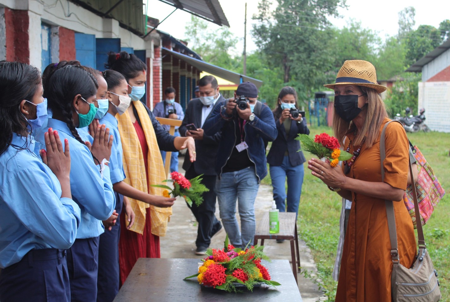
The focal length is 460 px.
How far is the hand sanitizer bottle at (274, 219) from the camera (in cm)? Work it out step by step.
Endpoints: (273, 200), (274, 234)
Physical size ≈ 31.8 cm
Size in the image = √((274 − 273)² + (234 − 200)²) = 34 px
Depth = focal length × physical size / size in the image = 460 × 31.8 / 34 = 430.2 cm
